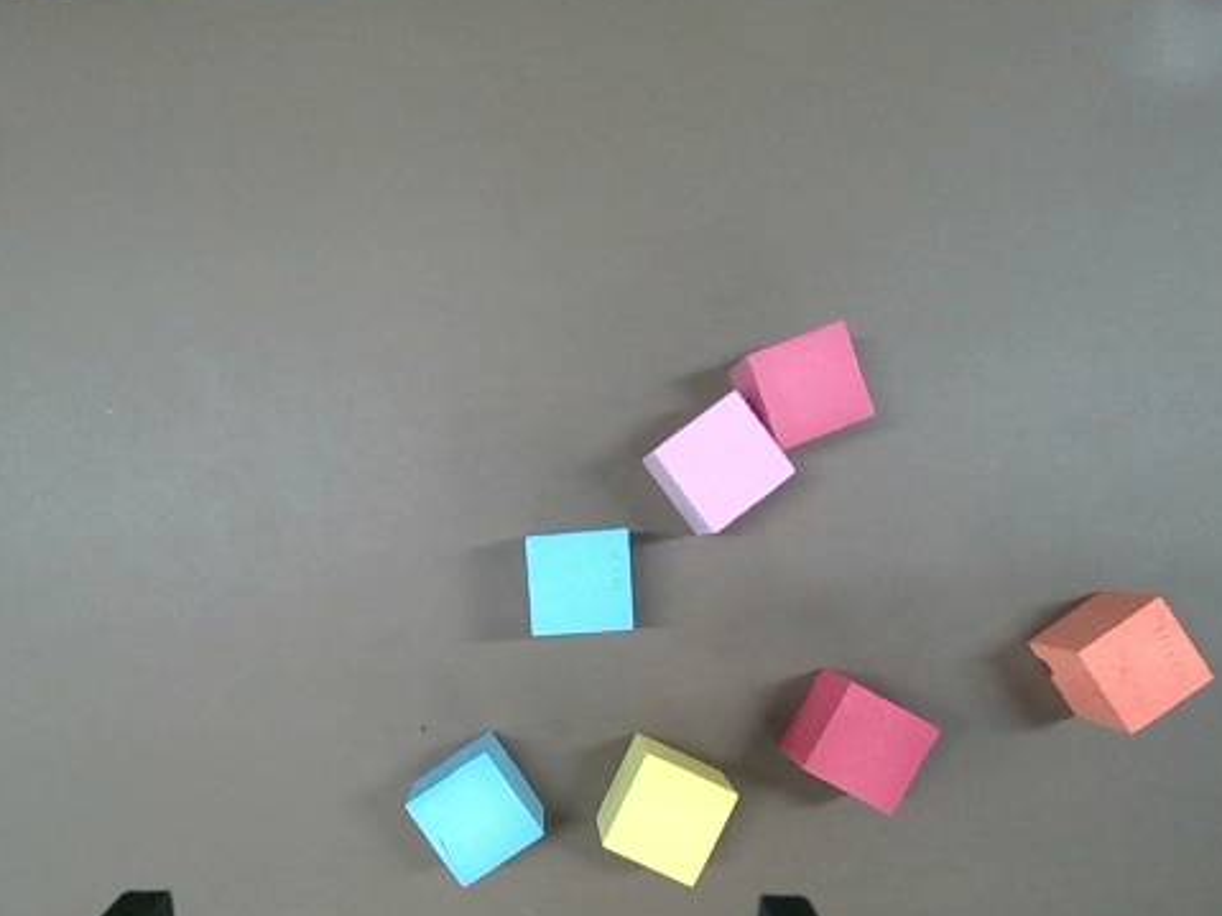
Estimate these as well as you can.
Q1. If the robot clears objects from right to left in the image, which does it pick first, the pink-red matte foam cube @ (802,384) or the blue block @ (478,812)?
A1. The pink-red matte foam cube.

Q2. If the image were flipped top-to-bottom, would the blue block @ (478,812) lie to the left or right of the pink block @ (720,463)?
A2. Left.

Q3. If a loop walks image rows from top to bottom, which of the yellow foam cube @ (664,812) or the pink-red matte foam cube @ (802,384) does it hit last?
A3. The yellow foam cube.

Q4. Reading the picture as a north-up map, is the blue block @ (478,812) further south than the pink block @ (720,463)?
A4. Yes.

